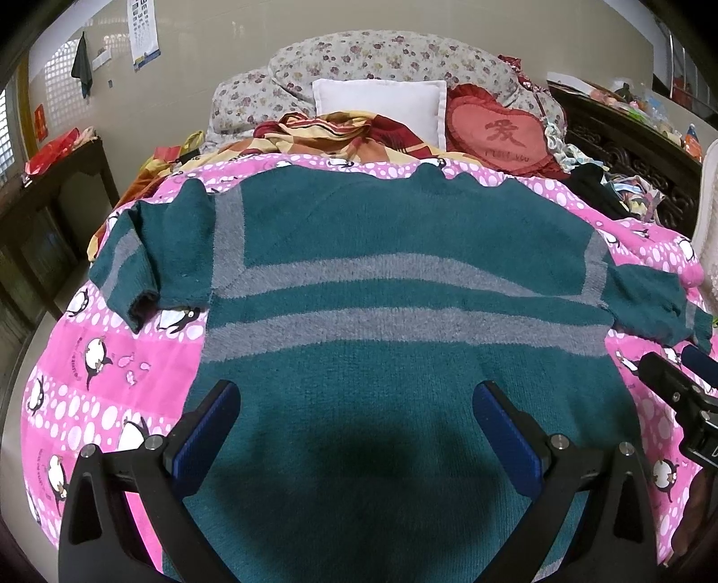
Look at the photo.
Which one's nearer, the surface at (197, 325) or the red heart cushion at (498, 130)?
surface at (197, 325)
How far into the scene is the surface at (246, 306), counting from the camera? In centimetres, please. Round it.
21
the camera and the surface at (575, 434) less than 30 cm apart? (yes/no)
Yes
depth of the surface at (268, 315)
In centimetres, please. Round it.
20
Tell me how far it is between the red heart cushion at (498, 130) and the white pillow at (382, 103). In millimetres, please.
355
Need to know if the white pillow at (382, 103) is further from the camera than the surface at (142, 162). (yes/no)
No
